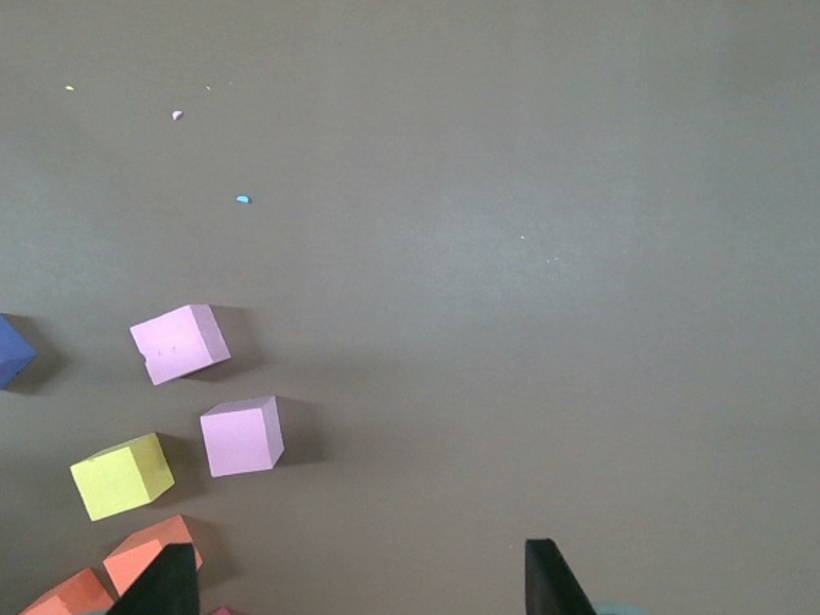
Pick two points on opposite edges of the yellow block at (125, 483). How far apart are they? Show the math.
Physical size: about 6.2 cm
Edges: (111, 447), (134, 506)
Apparent size = sqrt((134 - 111)^2 + (506 - 447)^2) = 63 px
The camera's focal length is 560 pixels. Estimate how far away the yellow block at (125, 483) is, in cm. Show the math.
Distance = focal length * physical size / apparent size = 560 * 6.2 / 63 = 55.1 cm
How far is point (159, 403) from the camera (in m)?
0.590
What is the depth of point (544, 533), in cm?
59.5
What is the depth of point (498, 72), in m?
0.557
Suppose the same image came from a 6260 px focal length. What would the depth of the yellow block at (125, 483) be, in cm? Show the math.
Distance = focal length * physical size / apparent size = 6260 * 6.2 / 63 = 616.1 cm
